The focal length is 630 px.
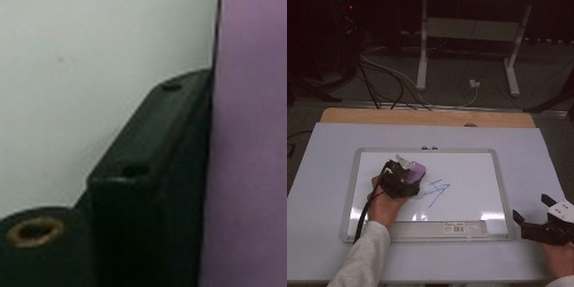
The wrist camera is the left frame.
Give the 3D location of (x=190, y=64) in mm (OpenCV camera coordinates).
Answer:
(10, -16, 128)

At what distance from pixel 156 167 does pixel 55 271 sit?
0.015m

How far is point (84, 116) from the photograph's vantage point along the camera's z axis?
13.1cm

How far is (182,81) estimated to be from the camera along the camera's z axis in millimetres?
91

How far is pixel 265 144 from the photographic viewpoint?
0.263 ft

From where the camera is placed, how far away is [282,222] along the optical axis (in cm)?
7.7

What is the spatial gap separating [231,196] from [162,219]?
0.014 meters

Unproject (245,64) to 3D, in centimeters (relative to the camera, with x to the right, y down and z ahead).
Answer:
(1.4, -1.1, 8.5)

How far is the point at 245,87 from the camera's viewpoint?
0.084 m

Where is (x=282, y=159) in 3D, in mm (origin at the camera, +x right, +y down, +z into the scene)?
(18, 2, 79)

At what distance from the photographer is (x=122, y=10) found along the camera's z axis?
13.8 cm

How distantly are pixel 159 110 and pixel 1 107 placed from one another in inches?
2.40

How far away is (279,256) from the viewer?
75 millimetres

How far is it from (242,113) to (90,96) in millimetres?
55

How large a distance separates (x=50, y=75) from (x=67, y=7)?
0.016 meters

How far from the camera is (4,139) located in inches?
5.31

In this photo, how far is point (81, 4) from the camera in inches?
5.55
